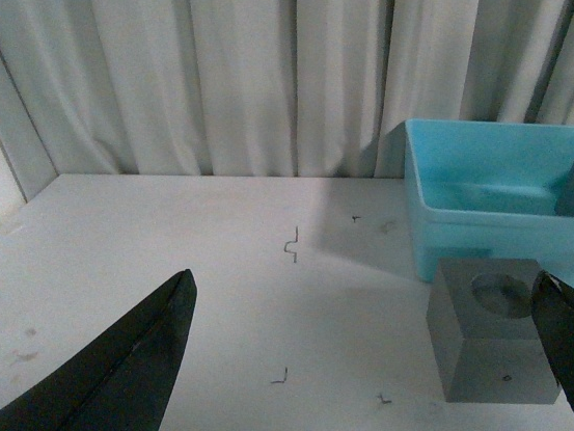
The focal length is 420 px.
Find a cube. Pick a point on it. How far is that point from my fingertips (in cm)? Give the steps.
Where the fingertips would meet: at (353, 275), depth ≈ 10.2 cm
Cube: at (491, 360), depth ≈ 31.2 cm
Ahead = object depth - fingertip depth = 31.2 - 10.2 = 21.0 cm
Right of the fingertips ≈ 12.3 cm
Down from the fingertips ≈ 11.0 cm
Total distance = sqrt(ahead^2 + right^2 + down^2) = sqrt(21.0^2 + 12.3^2 + 11.0^2) = 26.7 cm
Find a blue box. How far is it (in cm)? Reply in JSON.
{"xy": [485, 182], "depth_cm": 62.9}
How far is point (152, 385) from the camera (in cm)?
8.0
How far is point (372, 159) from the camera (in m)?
0.639
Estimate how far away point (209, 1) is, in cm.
50.4
